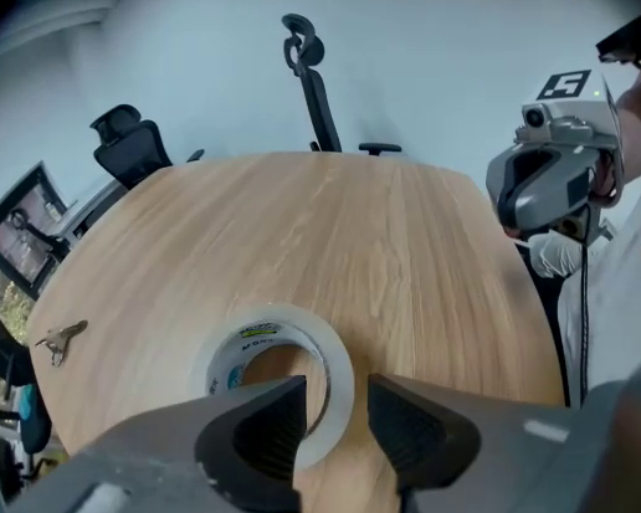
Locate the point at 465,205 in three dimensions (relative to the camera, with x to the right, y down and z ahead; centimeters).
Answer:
(29.4, -11.3, 32.3)

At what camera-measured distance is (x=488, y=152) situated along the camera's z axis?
0.86 metres

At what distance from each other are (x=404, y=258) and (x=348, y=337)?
127 millimetres

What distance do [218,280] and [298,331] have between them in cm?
14.4

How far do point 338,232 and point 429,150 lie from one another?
1.17 m

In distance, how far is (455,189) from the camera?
373 mm

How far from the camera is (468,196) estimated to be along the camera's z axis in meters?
0.35

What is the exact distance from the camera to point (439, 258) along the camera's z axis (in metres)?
0.22

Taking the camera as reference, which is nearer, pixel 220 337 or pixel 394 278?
pixel 220 337

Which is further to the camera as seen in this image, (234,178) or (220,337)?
(234,178)

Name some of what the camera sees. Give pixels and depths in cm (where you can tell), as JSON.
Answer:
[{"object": "tabletop", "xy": [426, 268], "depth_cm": 21.2}, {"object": "keys", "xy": [60, 340]}, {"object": "tape", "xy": [290, 322], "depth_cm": 12.9}]

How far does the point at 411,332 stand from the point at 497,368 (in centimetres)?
10.1

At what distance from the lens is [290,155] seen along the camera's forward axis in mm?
542

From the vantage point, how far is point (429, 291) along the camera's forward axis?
7.45 inches

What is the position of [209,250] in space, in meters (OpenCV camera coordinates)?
(-0.163, -0.012, 0.256)

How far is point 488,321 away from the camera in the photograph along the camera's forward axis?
15.5 cm

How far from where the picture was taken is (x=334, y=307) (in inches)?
7.20

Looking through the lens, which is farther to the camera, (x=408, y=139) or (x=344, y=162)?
(x=408, y=139)
